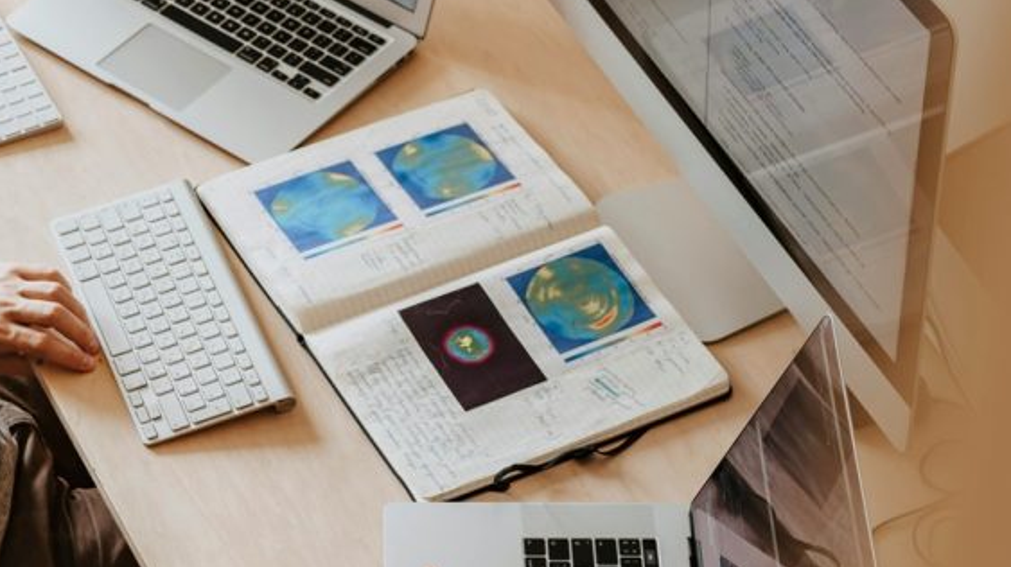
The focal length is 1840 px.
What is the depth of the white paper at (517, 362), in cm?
146.8
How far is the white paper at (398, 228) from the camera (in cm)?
159.6
